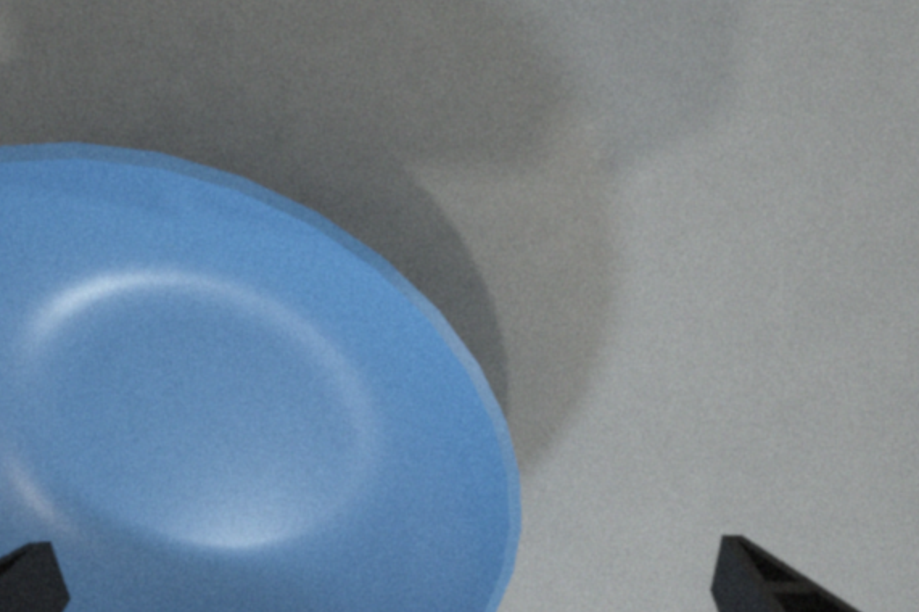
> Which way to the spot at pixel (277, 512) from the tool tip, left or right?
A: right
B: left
B
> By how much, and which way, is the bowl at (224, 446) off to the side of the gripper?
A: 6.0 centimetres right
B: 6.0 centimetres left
B
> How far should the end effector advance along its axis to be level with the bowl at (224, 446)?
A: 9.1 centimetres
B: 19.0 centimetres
A
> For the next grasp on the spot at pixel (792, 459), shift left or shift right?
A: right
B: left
A
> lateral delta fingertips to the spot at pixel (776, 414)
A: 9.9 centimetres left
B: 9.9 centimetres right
B
